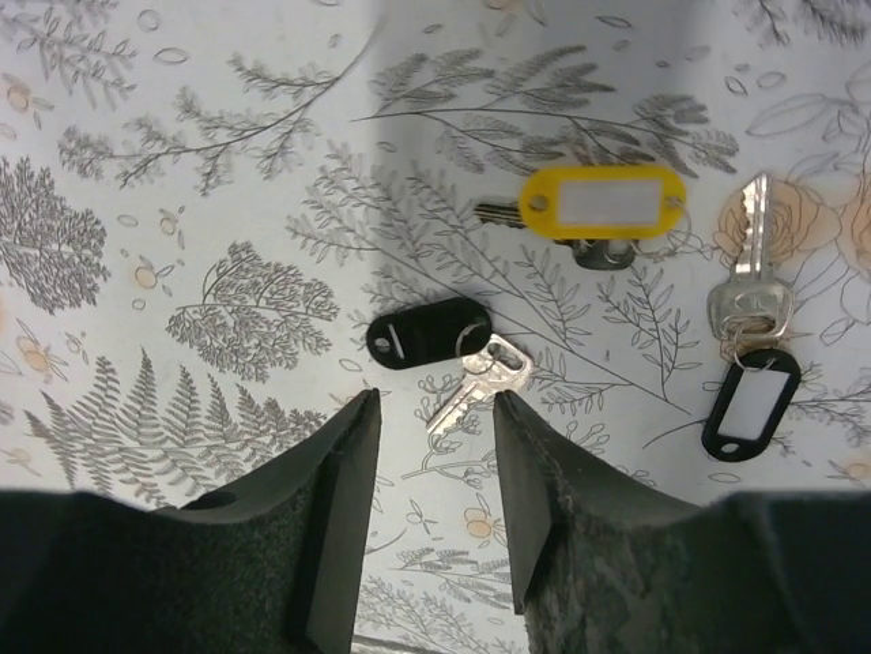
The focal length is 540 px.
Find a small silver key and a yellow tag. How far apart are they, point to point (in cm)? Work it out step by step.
Small silver key: at (500, 367), depth ≈ 19.7 cm
Yellow tag: at (579, 203), depth ≈ 16.2 cm
Offset across the image ≈ 5.6 cm
Depth offset = 19.7 − 16.2 = 3.5 cm
Straight-line distance = √(offset across the image² + depth offset²) = √(5.6² + 3.5²) = 6.6 cm
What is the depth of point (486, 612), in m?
0.258
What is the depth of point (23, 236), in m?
0.210
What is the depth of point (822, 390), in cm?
17.9
